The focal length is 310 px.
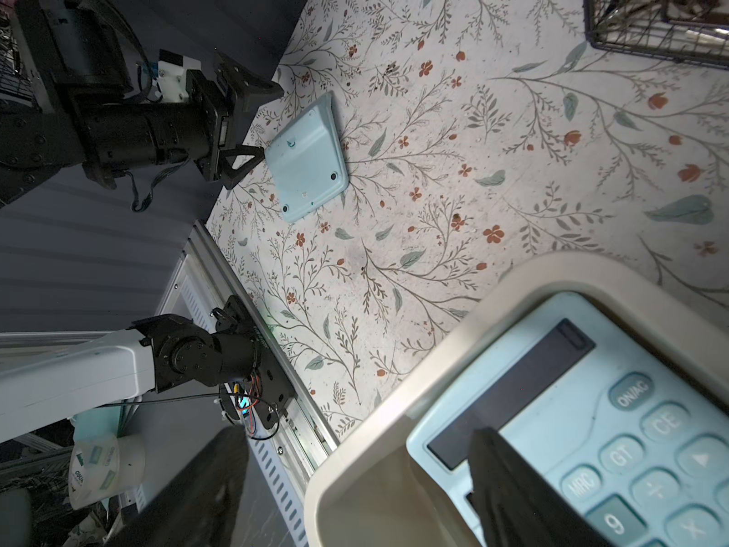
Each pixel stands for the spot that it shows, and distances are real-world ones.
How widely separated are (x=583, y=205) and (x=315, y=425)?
0.35 meters

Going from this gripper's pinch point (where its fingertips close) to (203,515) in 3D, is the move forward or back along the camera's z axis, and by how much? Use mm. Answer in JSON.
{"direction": "back", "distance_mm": 23}

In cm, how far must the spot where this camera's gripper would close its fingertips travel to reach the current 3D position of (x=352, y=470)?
10.3

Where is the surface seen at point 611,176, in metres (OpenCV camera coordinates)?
(0.189, -0.069, 0.235)

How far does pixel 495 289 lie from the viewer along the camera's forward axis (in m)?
0.14

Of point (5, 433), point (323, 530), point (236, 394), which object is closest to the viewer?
point (323, 530)

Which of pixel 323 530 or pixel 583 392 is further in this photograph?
pixel 323 530

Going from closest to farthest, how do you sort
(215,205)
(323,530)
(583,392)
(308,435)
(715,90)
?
(583,392) → (323,530) → (715,90) → (308,435) → (215,205)

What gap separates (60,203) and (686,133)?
0.73 m

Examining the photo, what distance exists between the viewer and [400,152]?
349mm

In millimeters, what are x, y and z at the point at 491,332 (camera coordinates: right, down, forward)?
(58, 25, 142)

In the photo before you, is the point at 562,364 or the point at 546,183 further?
the point at 546,183

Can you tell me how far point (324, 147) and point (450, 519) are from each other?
376mm

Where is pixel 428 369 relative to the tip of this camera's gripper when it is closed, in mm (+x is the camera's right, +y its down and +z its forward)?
(32, -5, 57)

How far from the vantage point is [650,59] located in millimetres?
229

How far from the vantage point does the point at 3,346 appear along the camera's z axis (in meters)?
0.51

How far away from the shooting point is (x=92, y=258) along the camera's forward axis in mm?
531

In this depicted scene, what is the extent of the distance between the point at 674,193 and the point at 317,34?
47.0 cm

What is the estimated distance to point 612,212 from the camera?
0.766ft

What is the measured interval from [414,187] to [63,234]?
1.844 ft

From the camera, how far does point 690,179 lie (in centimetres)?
21.1

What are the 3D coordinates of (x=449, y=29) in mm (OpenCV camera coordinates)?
(92, -246, 328)

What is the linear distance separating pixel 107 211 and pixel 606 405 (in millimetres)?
668

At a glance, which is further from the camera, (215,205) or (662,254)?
(215,205)

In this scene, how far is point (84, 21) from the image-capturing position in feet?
0.78

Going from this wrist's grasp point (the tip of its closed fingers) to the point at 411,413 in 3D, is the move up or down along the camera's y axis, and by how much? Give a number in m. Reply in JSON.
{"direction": "down", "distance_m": 0.020}

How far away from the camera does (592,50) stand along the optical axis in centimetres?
25.1
